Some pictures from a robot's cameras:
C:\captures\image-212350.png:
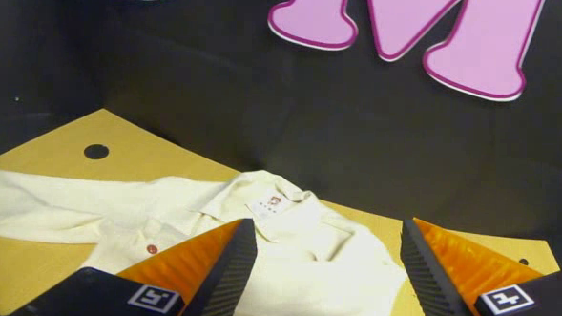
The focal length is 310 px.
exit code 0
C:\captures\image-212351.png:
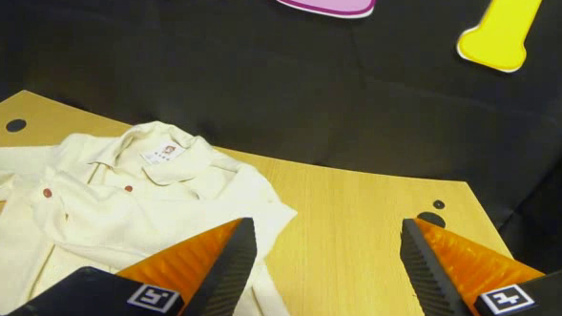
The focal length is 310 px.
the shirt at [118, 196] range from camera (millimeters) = 402
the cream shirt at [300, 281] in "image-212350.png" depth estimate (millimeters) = 397
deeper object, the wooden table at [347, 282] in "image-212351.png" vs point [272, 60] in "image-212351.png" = point [272, 60] in "image-212351.png"
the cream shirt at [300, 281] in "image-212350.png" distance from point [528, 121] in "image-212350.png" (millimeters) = 415
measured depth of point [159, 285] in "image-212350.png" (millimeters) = 94
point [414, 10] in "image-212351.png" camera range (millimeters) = 347
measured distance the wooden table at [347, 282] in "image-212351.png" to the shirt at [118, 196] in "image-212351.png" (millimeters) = 339
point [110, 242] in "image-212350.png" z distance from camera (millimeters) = 348
